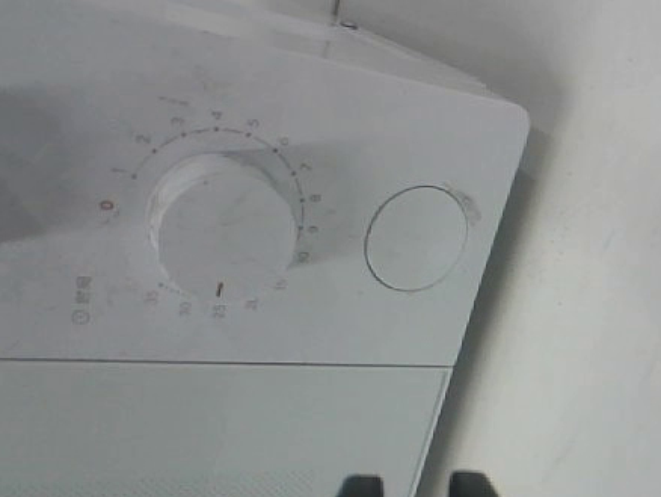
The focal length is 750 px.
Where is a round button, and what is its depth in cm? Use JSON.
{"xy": [420, 228], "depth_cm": 23.7}
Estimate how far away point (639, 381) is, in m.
0.21
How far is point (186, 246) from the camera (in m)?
0.19
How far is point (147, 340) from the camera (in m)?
0.22
